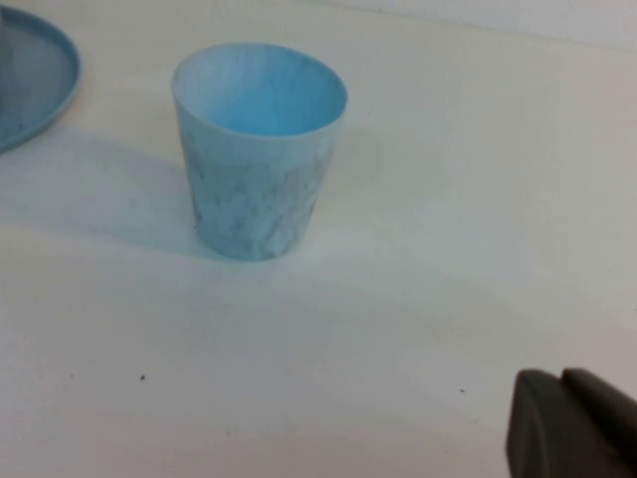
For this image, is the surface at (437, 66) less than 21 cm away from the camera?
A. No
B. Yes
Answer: A. No
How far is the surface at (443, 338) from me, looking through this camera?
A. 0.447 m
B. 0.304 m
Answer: B. 0.304 m
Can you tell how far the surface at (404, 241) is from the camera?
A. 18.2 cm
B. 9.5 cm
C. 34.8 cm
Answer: C. 34.8 cm
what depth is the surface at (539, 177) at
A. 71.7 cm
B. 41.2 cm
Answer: B. 41.2 cm
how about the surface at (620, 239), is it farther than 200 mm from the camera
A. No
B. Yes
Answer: B. Yes
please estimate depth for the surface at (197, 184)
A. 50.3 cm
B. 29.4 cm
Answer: B. 29.4 cm
